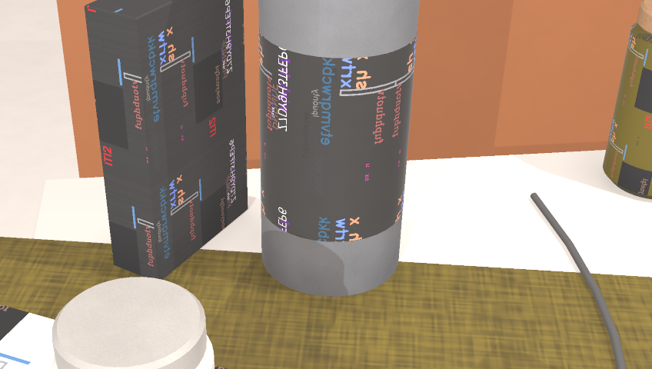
The estimated depth of the box seen at (x=169, y=124) from the camera is 53.1 centimetres.
The point at (x=533, y=224) has a depth from the camera of 63.4 centimetres.
By my estimate, the point at (x=465, y=273) is 58.4 centimetres from the camera.
Relative to the camera, the point at (x=583, y=267) is deeper than the point at (x=375, y=367) by 7.6 centimetres.
